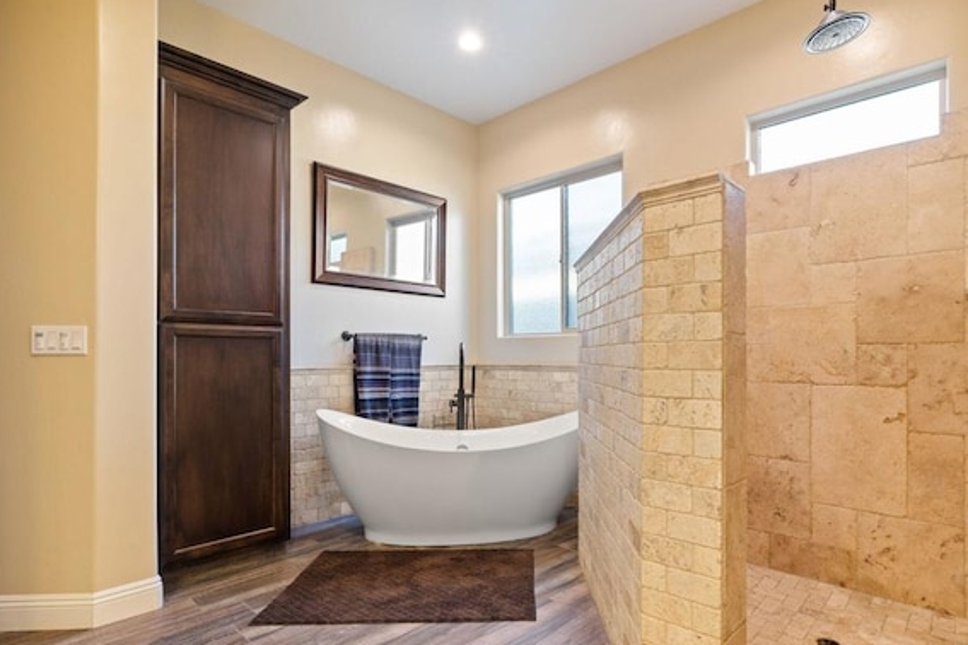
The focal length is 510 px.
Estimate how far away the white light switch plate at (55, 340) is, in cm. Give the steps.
Opposite edges: (30, 340), (88, 340)
Real span: about 22.7 cm
Span in the image = 88 - 30 = 58 px
Depth = focal length * real span / span in the image = 510 * 22.7 / 58 = 199.6 cm
